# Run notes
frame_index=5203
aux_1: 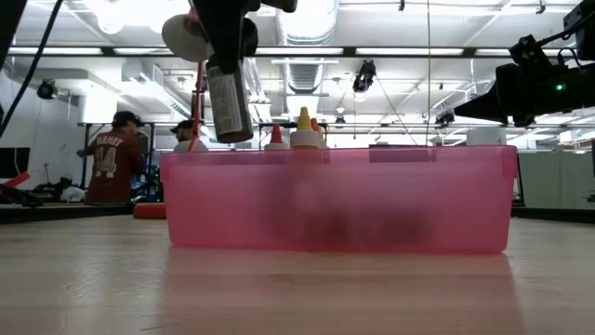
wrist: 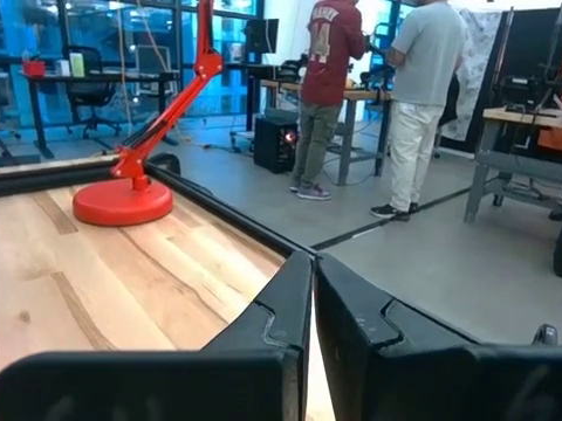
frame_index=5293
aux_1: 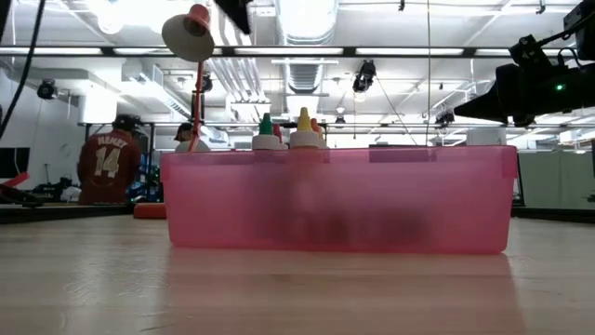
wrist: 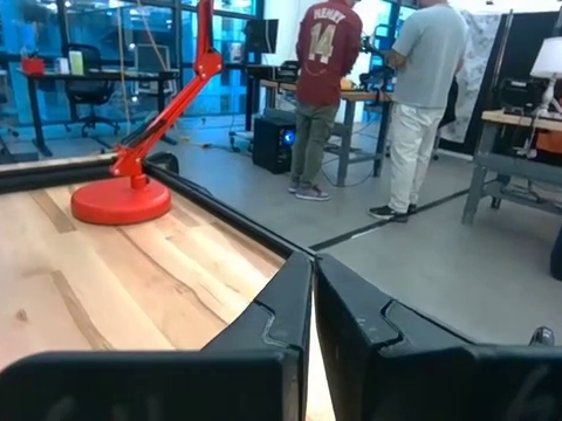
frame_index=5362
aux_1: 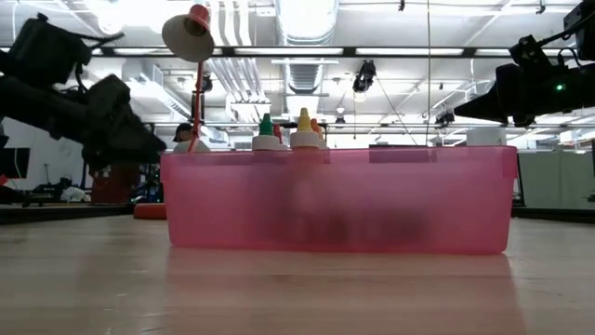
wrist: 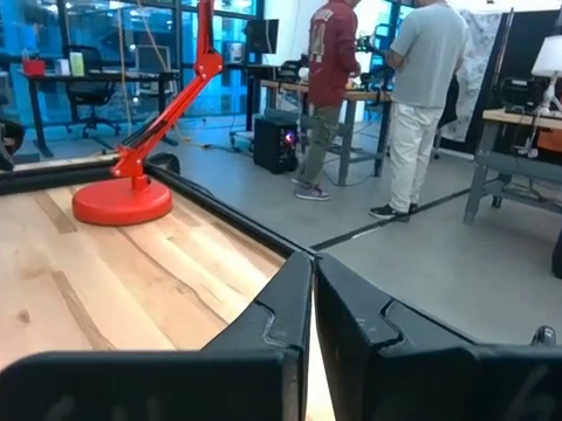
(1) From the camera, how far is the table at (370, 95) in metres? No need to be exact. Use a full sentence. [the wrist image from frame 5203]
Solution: The distance between the lens and the table at (370, 95) is 2.6 m.
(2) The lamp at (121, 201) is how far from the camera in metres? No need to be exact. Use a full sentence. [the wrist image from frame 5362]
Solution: The camera's distance to the lamp at (121, 201) comes out to 0.6 m.
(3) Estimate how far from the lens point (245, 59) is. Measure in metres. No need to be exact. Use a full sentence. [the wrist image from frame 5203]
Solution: The depth of point (245, 59) is 3.8 m.
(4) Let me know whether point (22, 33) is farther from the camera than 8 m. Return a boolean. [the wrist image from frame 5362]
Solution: False
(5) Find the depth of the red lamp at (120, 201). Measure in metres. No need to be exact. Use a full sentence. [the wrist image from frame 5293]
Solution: Looking through the camera, the red lamp at (120, 201) is about 0.6 m away.
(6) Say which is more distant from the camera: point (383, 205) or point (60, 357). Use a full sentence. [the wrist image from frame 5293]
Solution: For point (383, 205) versus point (60, 357), the deeper object is point (383, 205).
